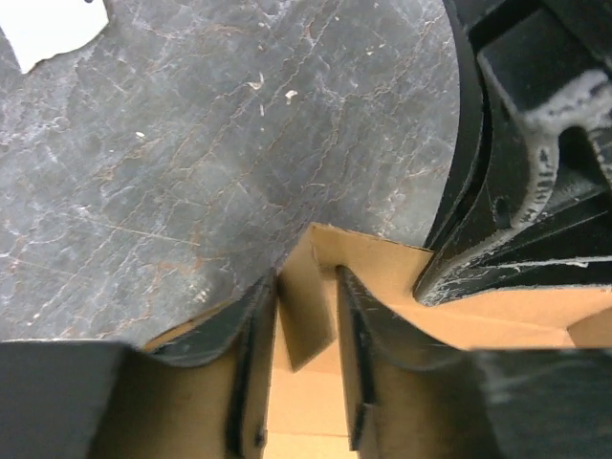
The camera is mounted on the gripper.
Taking depth into account, the spot at (167, 213) and the spot at (336, 281) are 6.2 inches apart.
Measured from the camera, the spot at (336, 281) is 5.7 inches away.
Looking through the camera, the spot at (120, 238) is about 9.9 inches away.
The camera's distance to the spot at (267, 125) is greater than its distance to the spot at (548, 187) by 7.5 inches.
Depth comparison of the spot at (400, 251) and the spot at (303, 143): the farther is the spot at (303, 143).
